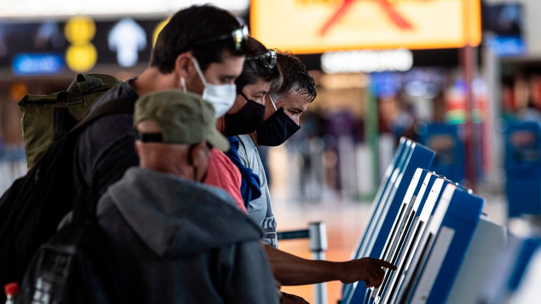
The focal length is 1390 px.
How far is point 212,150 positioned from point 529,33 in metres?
20.2

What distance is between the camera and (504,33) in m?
19.9

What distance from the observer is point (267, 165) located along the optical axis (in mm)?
20451

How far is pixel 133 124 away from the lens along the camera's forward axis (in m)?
3.33

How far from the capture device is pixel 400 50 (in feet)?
53.9

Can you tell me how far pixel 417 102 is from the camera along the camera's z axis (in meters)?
34.2

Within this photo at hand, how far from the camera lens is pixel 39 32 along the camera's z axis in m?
18.7

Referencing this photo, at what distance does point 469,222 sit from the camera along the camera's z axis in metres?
3.00

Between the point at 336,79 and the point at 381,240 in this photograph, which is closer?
the point at 381,240

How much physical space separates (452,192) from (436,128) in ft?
53.4

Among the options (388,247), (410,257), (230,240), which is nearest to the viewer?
(230,240)

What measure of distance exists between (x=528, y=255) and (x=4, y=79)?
3029cm

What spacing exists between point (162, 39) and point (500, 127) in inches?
797

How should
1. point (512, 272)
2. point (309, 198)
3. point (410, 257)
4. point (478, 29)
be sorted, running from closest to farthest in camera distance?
1. point (512, 272)
2. point (410, 257)
3. point (478, 29)
4. point (309, 198)

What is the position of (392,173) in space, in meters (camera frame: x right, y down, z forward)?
(0.60, 0.11, 6.85)

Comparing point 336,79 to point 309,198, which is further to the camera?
point 336,79

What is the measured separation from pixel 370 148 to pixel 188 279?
1930cm

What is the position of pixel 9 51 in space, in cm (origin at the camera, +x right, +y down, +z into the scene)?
(-357, -138, 1900)

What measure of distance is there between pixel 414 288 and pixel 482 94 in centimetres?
2918

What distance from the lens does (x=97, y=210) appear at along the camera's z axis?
9.49 ft

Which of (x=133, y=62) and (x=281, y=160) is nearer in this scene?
(x=133, y=62)

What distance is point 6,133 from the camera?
121 feet

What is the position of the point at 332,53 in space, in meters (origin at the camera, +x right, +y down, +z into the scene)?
(0.74, -1.17, 16.43)
